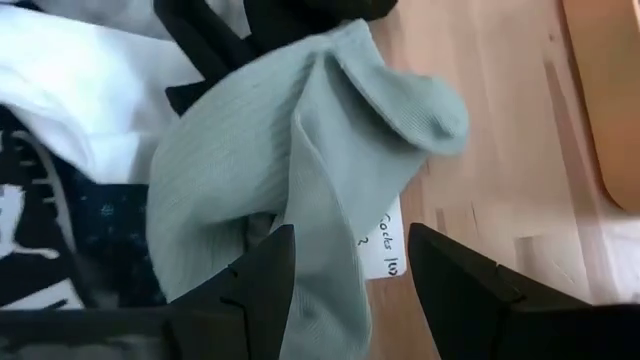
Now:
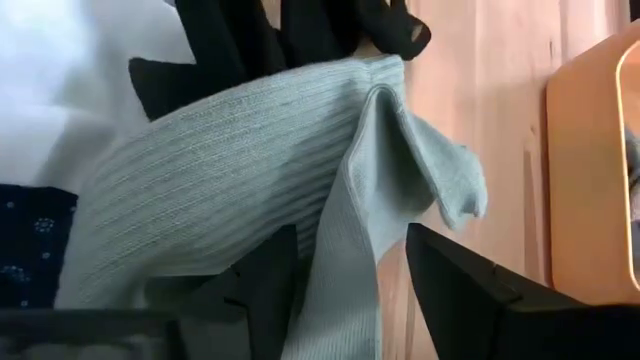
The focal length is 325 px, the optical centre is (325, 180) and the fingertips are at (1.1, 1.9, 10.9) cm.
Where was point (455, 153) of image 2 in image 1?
[408, 85]
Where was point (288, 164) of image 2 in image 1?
[271, 127]
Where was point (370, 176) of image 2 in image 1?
[328, 121]
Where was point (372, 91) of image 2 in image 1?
[318, 55]
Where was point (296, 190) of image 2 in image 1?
[282, 145]
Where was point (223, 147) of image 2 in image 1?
[218, 127]
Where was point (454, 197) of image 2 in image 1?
[413, 124]
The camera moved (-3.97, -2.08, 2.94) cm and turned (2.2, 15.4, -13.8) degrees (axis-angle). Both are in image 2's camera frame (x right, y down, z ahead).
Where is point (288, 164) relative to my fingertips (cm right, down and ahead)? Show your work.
In image 1: (271, 127)
Lens distortion: small
Without the rotation = (271, 127) rotated by (-2.2, -15.4, 13.8) degrees = (191, 113)
Disparity in x = 191 - 288 = -97 px
Pixels from centre = 191 - 325 = -134 px
Depth = (focal length × move right - pixels from centre × move ahead) / disparity = (325 × (-3.97) - (-134) × 2.94) / (-97) = (-1290.25 - (-393.96)) / (-97) = -896.29 / (-97) = 9.2 cm
Right of the camera = (x - centre x) × depth / focal length = (288 - 325) × 9.2 / 325 = -1.0 cm
Down from the camera = (y - centre y) × depth / focal length = (164 - 180) × 9.2 / 325 = -0.5 cm
From the fingertips = (right, down, depth) - fingertips = (-1.0, -0.5, 9.2) - (1.1, 1.9, 10.9) = (-2.1, -2.4, -1.7) cm
Would the fingertips close on that exact spot? no
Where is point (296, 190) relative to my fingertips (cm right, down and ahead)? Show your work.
In image 1: (282, 145)
Lens distortion: small
Without the rotation = (282, 145) rotated by (-2.2, -15.4, 13.8) degrees = (198, 135)
Disparity in x = 198 - 296 = -98 px
Pixels from centre = 198 - 325 = -127 px
Depth = (focal length × move right - pixels from centre × move ahead) / disparity = (325 × (-3.97) - (-127) × 2.94) / (-98) = (-1290.25 - (-373.38)) / (-98) = -916.87 / (-98) = 9.4 cm
Right of the camera = (x - centre x) × depth / focal length = (296 - 325) × 9.4 / 325 = -0.8 cm
Down from the camera = (y - centre y) × depth / focal length = (190 - 180) × 9.4 / 325 = 0.3 cm
From the fingertips = (right, down, depth) - fingertips = (-0.8, 0.3, 9.4) - (1.1, 1.9, 10.9) = (-1.9, -1.6, -1.5) cm
Would the fingertips close on that exact spot? no
